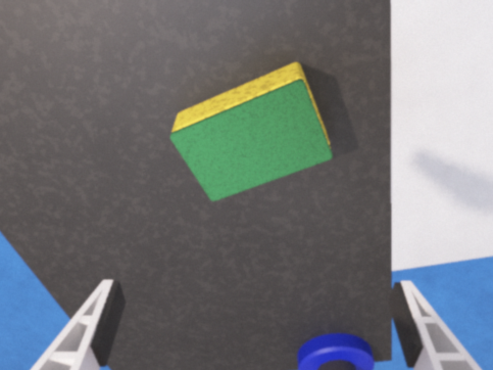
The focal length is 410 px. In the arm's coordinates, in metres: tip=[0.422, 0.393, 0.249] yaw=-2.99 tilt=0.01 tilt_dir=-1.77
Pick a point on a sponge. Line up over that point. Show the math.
Sponge: at (252, 134)
Where the gripper would land: (256, 60)
Offset right in the image ~ -0.003 m
Offset up in the image ~ -0.037 m
Image right, in the arm's axes = (cos(yaw), sin(yaw)) = (cos(-2.99), sin(-2.99)) = (-0.989, -0.151)
Image up, in the arm's axes = (-sin(yaw), cos(yaw)) = (0.151, -0.989)
Move = offset right * image right + offset up * image up = -0.003 * (-0.989, -0.151) + (-0.037) * (0.151, -0.989) = (-0.003, 0.037) m
Target = tip + move = (0.422, 0.393) + (-0.003, 0.037) = (0.419, 0.430) m
Distance to move = sqrt((-0.003)**2 + 0.037**2) = 0.037 m
Already lined up (within 0.02 m)? 0.037 >= 0.02, so no
